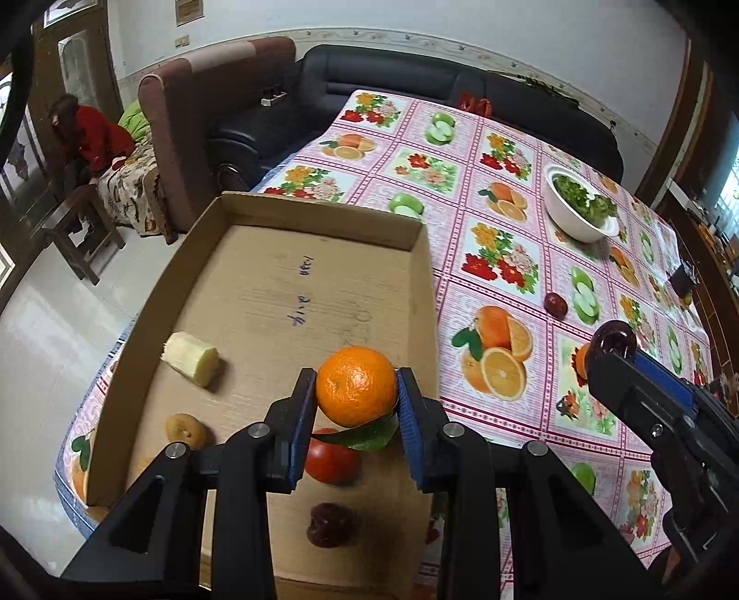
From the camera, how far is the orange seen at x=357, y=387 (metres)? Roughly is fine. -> Estimated at 0.10 metres.
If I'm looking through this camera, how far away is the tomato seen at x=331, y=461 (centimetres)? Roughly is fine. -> It's 14 centimetres away.
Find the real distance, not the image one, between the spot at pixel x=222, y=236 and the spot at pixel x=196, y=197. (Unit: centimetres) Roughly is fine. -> Looks like 120 centimetres.
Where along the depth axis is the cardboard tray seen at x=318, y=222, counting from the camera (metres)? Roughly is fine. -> The depth is 0.27 metres.
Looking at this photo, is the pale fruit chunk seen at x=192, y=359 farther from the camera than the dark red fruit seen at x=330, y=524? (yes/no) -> yes
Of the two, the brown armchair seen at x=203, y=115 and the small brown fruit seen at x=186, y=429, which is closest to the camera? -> the small brown fruit
